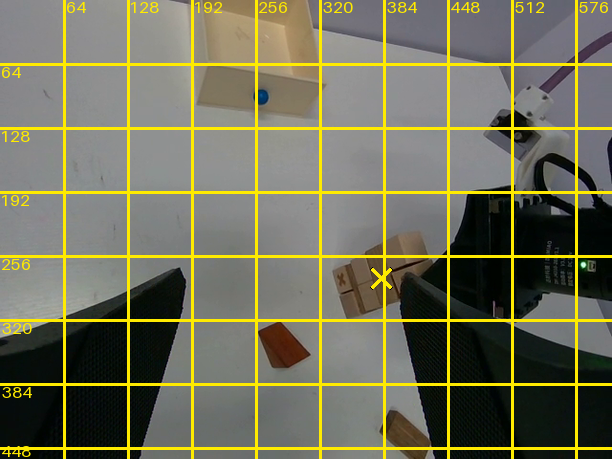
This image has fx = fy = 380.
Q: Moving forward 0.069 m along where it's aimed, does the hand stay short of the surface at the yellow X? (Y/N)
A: Y
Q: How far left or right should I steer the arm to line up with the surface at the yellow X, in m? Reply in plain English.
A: 0.084 m to the right or so.
